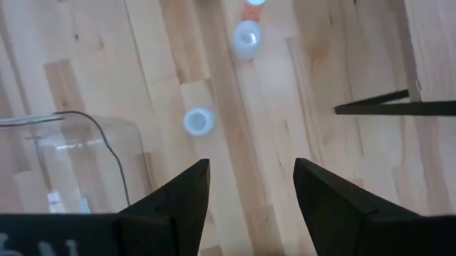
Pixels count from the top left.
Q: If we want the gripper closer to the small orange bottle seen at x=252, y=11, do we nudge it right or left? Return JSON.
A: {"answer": "right"}
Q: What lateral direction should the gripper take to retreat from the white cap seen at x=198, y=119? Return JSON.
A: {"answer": "right"}
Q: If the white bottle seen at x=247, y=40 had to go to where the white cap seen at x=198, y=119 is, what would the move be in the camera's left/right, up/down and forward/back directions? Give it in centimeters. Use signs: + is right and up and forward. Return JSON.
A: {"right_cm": -5.7, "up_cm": -8.8, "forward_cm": 1.9}
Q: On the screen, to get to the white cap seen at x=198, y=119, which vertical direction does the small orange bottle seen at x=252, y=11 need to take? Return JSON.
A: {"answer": "down"}
